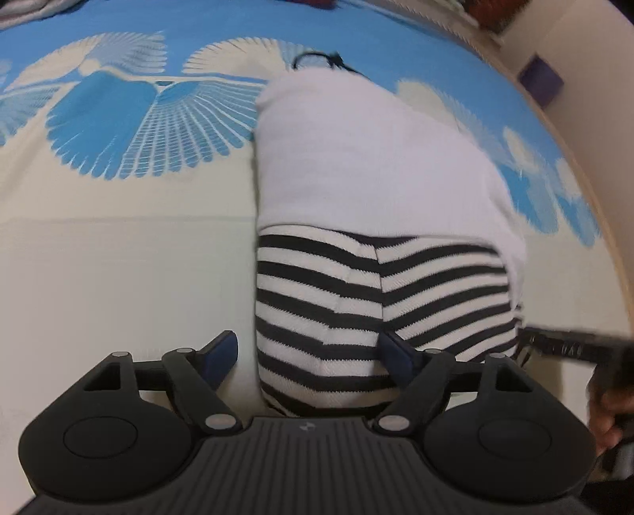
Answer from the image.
The garment @ (376, 206) lies at roughly 16 centimetres from the camera.
Looking at the point at (149, 70) and the blue-and-cream patterned cover @ (119, 253), the one further back is the point at (149, 70).
In camera coordinates, the point at (338, 24) has a depth of 47 centimetres.
